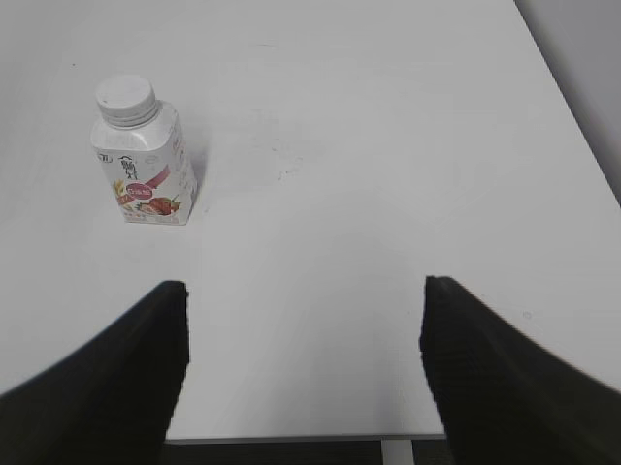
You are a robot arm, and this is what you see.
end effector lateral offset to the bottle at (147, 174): 0.118 m to the left
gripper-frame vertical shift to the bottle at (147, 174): 0.049 m down
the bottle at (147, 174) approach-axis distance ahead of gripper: 0.247 m
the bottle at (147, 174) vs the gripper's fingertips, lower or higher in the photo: higher
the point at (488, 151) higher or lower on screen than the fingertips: higher
